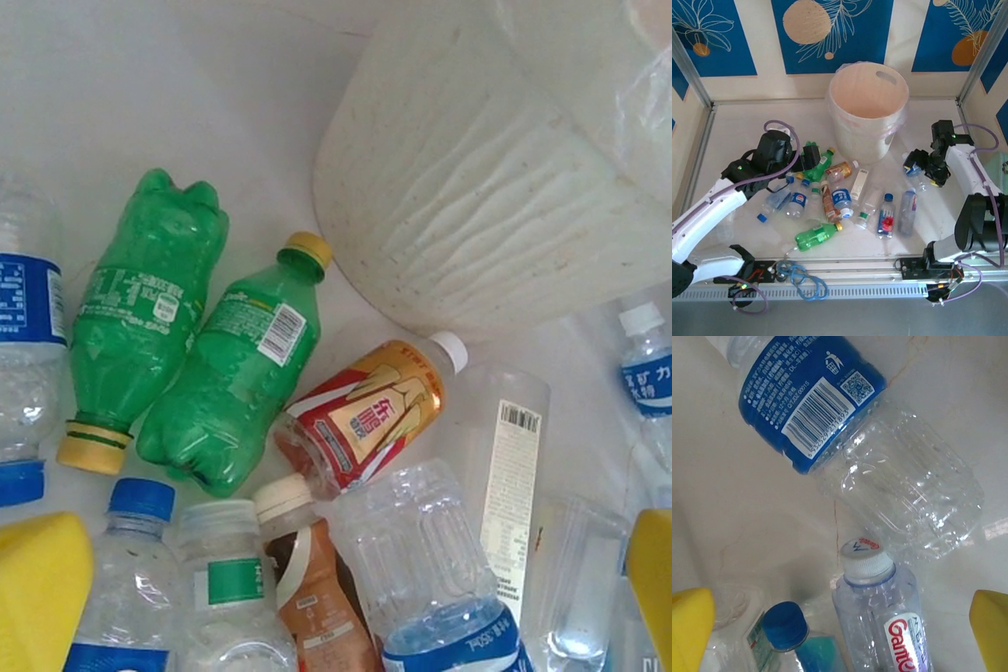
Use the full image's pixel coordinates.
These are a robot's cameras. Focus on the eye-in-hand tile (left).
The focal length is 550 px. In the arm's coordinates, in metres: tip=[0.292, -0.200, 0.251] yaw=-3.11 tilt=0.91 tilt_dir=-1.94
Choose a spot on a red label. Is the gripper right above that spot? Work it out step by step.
Red label: at (363, 412)
Where the gripper would land: (173, 546)
Gap right in the picture ≈ 0.088 m
Gap up in the picture ≈ 0.068 m
Picture right, in the arm's axes = (cos(yaw), sin(yaw)) = (cos(-3.11), sin(-3.11)) = (-1.000, -0.032)
Picture up, in the arm's axes = (-sin(yaw), cos(yaw)) = (0.032, -1.000)
Move = gap right · picture right + gap up · picture up = 0.088 · (-1.000, -0.032) + 0.068 · (0.032, -1.000) = (-0.086, -0.071) m
Target = tip + move = (0.292, -0.200) + (-0.086, -0.071) = (0.206, -0.271) m
Length of the move = √((-0.086)² + (-0.071)²) = 0.112 m
Lined up (within 0.02 m)? 0.112 ≥ 0.02, so no
